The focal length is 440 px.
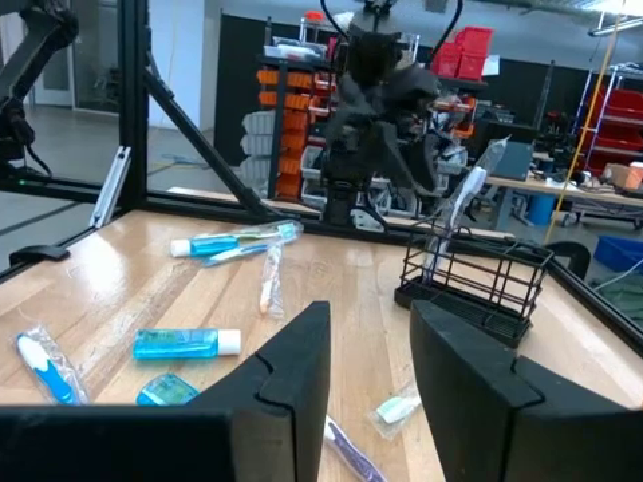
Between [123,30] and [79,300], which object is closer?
[79,300]

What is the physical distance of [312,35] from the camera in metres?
3.632

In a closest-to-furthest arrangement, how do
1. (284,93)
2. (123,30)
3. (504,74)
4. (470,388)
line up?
(470,388)
(123,30)
(284,93)
(504,74)

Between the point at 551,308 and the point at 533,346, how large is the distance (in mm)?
129

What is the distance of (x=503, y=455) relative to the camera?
6.0 centimetres

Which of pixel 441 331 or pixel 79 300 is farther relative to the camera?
pixel 79 300

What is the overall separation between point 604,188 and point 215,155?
242.4cm

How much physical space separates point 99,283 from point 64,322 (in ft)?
0.289

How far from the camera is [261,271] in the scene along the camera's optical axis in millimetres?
587

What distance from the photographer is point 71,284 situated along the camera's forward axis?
0.485m

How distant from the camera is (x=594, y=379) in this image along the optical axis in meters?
0.433

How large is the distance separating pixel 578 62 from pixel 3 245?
207.71 inches

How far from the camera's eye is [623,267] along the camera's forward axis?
2943 millimetres

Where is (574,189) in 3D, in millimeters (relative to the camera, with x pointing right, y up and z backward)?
(1282, 262, -2161)

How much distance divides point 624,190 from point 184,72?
4.071m

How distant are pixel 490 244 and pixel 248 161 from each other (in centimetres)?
224.8

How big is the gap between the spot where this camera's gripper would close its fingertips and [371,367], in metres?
0.319

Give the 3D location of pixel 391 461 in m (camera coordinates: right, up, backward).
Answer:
(0.050, -0.157, -0.304)

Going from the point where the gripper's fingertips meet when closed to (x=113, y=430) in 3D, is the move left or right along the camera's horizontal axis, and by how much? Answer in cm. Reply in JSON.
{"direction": "left", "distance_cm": 2.9}

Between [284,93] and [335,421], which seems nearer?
[335,421]

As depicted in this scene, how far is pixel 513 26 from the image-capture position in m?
4.452

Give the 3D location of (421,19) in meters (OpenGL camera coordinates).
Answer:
(0.999, 2.221, -4.291)

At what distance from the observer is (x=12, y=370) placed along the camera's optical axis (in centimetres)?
34.2

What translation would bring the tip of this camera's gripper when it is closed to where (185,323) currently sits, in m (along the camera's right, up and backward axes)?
(-0.151, -0.065, -0.332)

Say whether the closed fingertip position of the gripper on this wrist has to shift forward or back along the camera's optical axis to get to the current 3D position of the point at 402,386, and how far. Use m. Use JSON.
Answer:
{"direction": "forward", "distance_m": 0.280}

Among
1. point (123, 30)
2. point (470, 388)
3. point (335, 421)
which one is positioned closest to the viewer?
point (470, 388)

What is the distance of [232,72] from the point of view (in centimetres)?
364.8
